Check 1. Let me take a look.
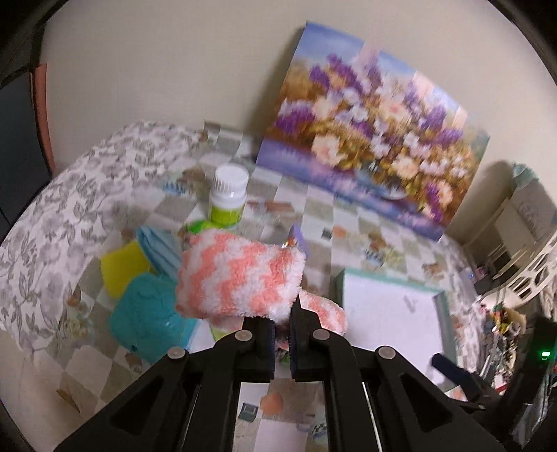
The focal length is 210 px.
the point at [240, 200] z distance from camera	0.312 m
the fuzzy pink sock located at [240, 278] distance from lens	0.094 m
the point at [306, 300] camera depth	0.114 m
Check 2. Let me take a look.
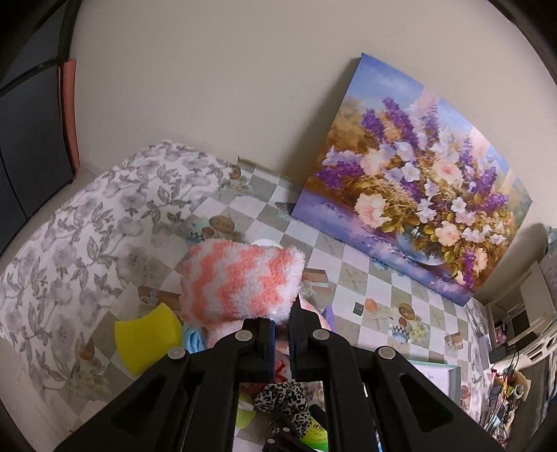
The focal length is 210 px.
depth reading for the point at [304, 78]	0.368 m
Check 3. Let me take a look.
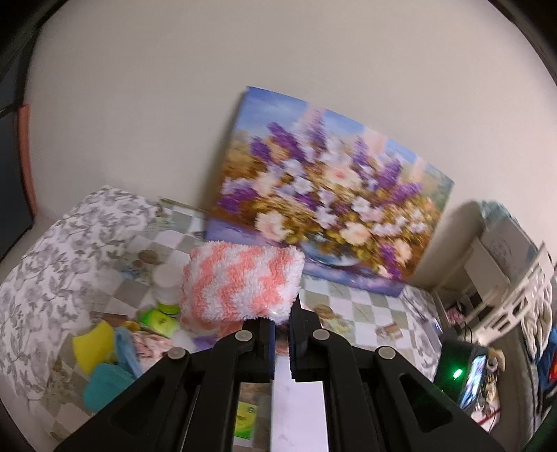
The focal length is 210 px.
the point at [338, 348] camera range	0.067 m
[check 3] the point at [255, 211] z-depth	0.491 m
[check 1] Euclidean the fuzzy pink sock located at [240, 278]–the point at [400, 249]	0.475 m
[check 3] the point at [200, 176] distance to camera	0.552 m
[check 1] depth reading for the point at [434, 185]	0.450 m
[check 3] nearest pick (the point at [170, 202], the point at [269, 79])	the point at [269, 79]
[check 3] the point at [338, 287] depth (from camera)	0.541 m
